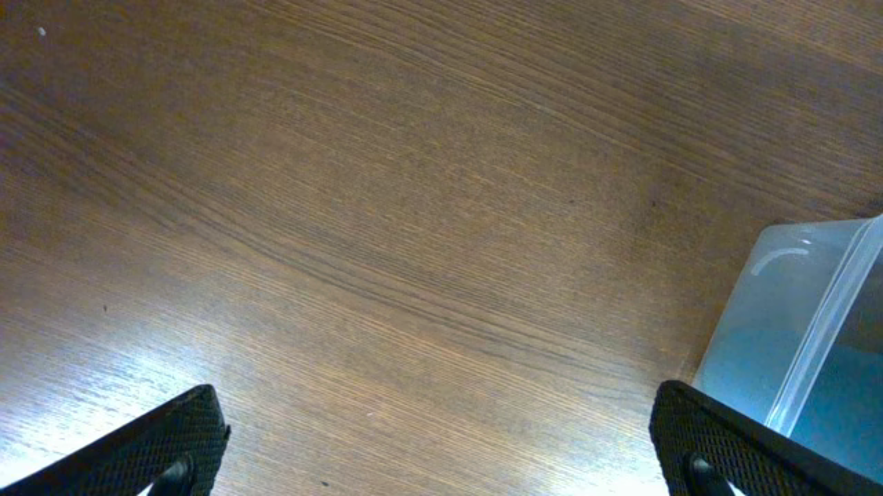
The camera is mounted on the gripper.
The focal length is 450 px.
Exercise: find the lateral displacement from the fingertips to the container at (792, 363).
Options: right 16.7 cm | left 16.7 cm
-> right 16.7 cm
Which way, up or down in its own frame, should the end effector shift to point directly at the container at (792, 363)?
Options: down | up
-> down
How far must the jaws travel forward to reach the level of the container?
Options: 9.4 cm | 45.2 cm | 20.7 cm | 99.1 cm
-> 9.4 cm
